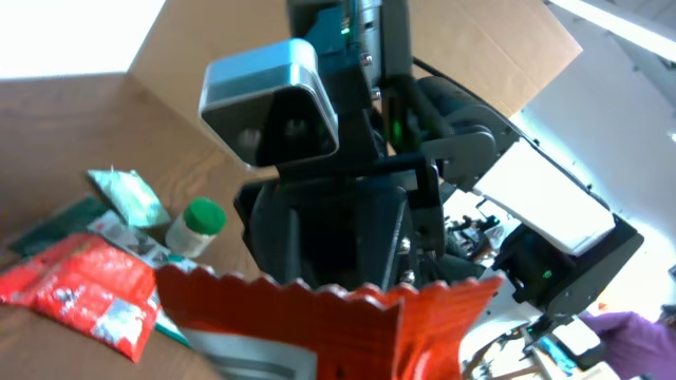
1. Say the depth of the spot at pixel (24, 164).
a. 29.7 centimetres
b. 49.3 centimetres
b
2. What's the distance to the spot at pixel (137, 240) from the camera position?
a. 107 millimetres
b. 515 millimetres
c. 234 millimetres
b
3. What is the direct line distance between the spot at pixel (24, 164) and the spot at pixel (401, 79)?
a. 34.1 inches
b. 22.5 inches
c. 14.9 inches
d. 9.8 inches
b
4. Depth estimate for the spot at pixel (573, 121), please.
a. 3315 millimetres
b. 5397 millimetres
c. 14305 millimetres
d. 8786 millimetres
a
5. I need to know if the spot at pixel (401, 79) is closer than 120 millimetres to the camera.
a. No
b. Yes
a
